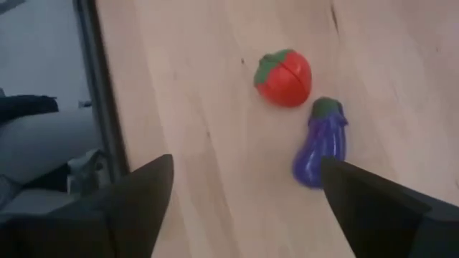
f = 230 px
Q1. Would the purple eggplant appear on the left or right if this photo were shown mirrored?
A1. Left

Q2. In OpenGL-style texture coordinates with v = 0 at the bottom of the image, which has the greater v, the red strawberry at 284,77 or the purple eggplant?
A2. The red strawberry

